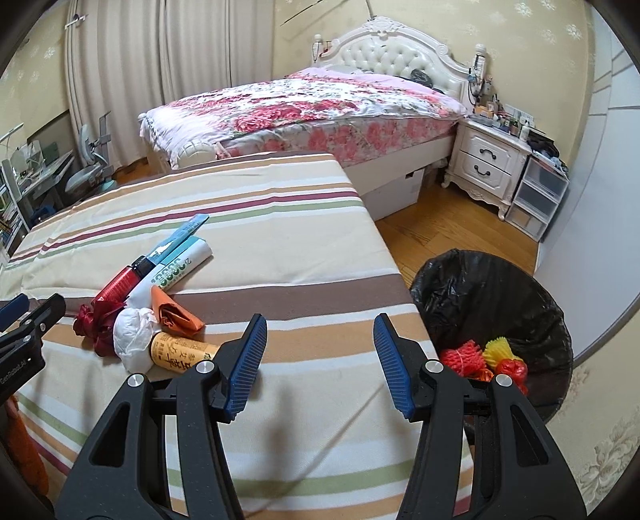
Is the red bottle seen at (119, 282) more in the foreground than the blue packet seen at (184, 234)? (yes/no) yes
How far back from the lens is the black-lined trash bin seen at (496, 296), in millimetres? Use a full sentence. Along the camera's viewing axis, the black-lined trash bin seen at (496, 296) is 308 mm out.
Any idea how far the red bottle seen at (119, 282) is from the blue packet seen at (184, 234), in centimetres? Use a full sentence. A straight line from the red bottle seen at (119, 282) to the blue packet seen at (184, 234) would be 8.5 cm long.
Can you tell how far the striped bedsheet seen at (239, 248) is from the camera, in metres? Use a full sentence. The striped bedsheet seen at (239, 248) sits 0.214 m from the camera.
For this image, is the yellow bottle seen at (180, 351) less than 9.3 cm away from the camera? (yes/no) no
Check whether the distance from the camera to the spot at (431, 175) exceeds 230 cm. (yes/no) no
